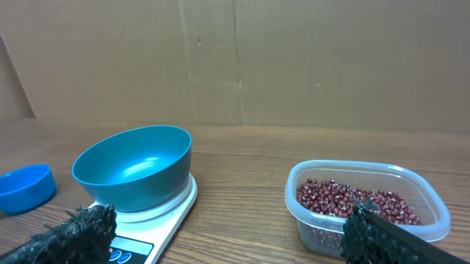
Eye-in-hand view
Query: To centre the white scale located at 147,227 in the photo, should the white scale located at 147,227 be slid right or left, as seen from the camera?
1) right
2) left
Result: 1
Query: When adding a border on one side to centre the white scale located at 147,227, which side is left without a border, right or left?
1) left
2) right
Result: 2
